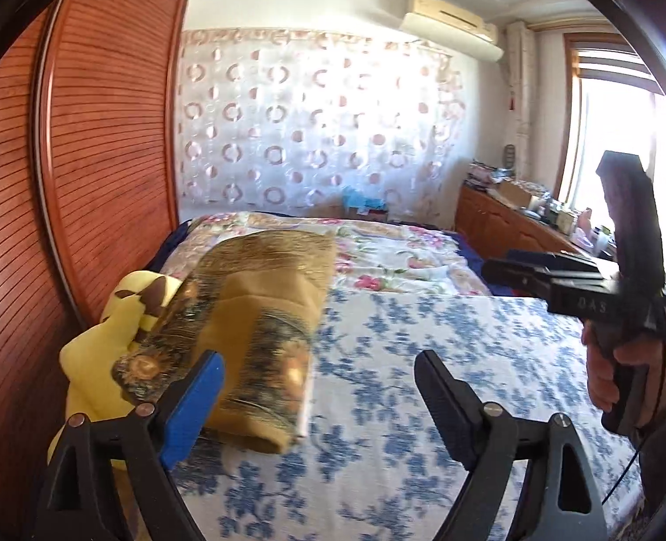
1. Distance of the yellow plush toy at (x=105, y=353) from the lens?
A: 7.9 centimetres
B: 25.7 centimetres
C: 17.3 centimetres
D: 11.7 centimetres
B
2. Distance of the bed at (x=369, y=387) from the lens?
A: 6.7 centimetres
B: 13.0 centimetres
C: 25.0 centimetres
C
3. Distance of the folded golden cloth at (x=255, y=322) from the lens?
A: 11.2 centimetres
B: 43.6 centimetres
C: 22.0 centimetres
C
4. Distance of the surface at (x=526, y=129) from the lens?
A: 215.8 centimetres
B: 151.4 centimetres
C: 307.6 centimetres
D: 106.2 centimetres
B
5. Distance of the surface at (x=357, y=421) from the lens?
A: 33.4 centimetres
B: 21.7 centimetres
B
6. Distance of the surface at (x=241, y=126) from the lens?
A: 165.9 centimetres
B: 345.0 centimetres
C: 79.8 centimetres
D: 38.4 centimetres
A
